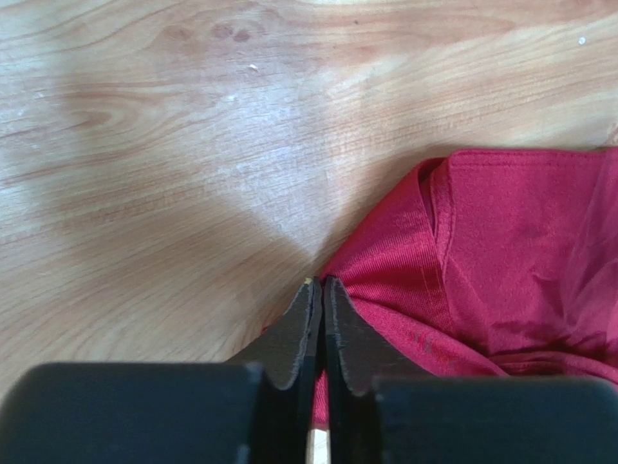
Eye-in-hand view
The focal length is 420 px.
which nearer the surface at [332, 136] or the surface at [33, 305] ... the surface at [33, 305]
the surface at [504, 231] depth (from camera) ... 0.189 meters
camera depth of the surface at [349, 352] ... 0.082 meters
